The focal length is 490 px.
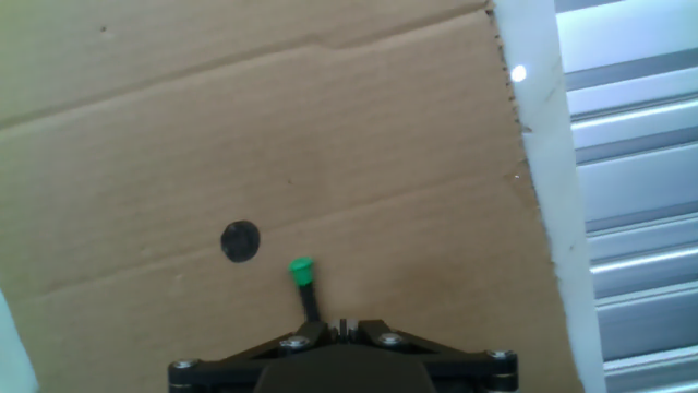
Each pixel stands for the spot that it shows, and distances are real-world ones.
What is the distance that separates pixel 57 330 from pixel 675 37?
363 millimetres

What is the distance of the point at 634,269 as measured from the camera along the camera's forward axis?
27.3 cm

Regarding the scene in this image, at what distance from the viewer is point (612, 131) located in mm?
262

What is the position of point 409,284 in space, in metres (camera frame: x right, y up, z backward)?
(0.031, -0.050, -0.265)

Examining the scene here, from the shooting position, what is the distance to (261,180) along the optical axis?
257 millimetres

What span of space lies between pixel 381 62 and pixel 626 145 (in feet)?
0.452

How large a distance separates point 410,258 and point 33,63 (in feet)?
0.708

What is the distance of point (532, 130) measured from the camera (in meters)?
0.258

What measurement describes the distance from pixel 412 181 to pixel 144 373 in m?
0.181

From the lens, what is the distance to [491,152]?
10.07 inches

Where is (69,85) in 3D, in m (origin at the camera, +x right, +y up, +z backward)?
(-0.143, 0.053, -0.249)

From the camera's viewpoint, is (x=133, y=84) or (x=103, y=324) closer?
(x=133, y=84)

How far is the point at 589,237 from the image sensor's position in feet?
0.885

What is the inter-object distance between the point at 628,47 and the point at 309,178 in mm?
178

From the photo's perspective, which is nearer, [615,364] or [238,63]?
[238,63]

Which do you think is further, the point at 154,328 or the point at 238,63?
the point at 154,328

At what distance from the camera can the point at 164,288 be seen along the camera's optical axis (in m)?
0.266

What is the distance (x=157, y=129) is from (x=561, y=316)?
23.6cm

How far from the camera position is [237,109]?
251 millimetres

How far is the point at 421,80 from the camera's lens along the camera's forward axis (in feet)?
0.818

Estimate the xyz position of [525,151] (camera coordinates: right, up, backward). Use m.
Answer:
(0.090, 0.021, -0.258)
